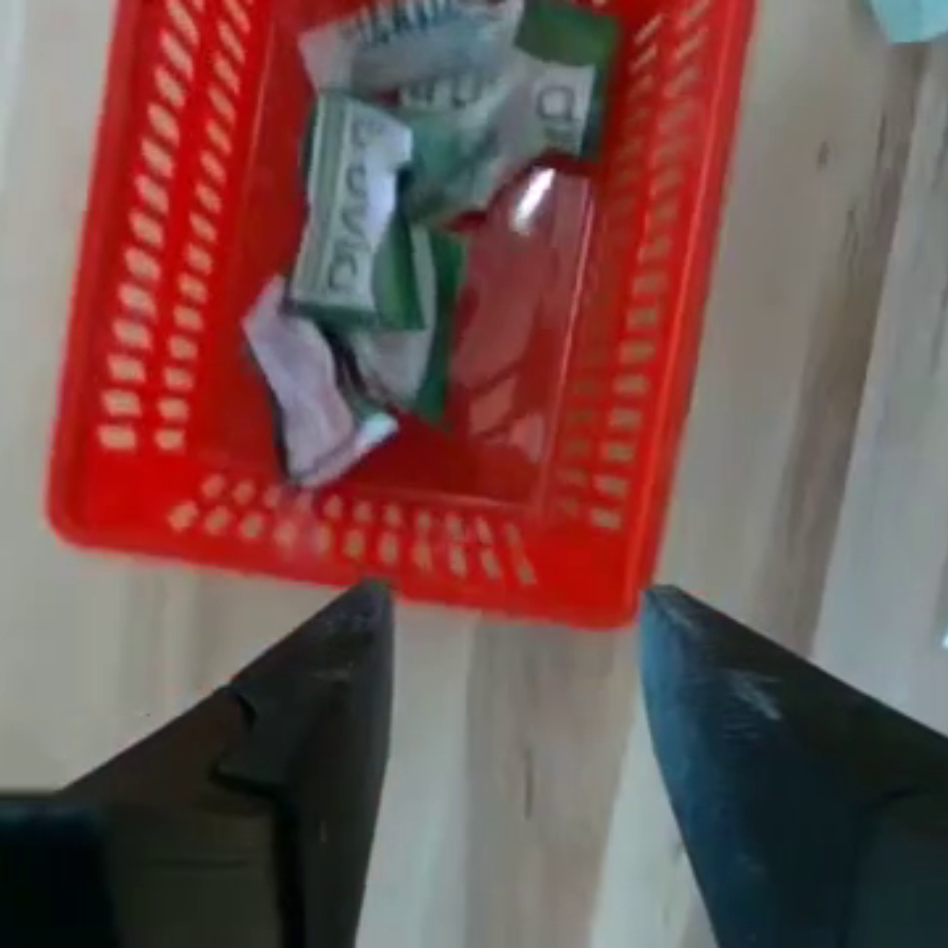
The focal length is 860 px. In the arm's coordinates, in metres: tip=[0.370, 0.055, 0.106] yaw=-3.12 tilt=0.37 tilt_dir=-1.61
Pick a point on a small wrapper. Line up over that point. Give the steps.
Small wrapper: pixel (330, 422)
Going straight down, the gripper lands at: (500, 588)
Offset right in the picture: about -0.036 m
Offset up in the picture: about 0.035 m
Picture right, in the arm's axes = (cos(yaw), sin(yaw)) = (cos(-3.12), sin(-3.12)) = (-1.000, -0.022)
Picture up, in the arm's axes = (-sin(yaw), cos(yaw)) = (0.022, -1.000)
Move = offset right * picture right + offset up * picture up = -0.036 * (-1.000, -0.022) + 0.035 * (0.022, -1.000) = (0.037, -0.034) m
New position = tip + move = (0.370, 0.055) + (0.037, -0.034) = (0.407, 0.021) m
Length of the move = sqrt(0.037^2 + (-0.034)^2) = 0.050 m
Already lined up (within 0.02 m)? 0.050 >= 0.02, so no
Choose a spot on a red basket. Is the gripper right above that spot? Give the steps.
Red basket: pixel (501, 509)
Going straight down, the gripper lands at: (500, 588)
Offset right in the picture: about 0.004 m
Offset up in the picture: about 0.014 m
Picture right, in the arm's axes = (cos(yaw), sin(yaw)) = (cos(-3.12), sin(-3.12)) = (-1.000, -0.022)
Picture up, in the arm's axes = (-sin(yaw), cos(yaw)) = (0.022, -1.000)
Move = offset right * picture right + offset up * picture up = 0.004 * (-1.000, -0.022) + 0.014 * (0.022, -1.000) = (-0.004, -0.014) m
New position = tip + move = (0.370, 0.055) + (-0.004, -0.014) = (0.366, 0.041) m
Length of the move = sqrt((-0.004)^2 + (-0.014)^2) = 0.015 m
Lined up (within 0.02 m)? 0.015 < 0.02, so yes
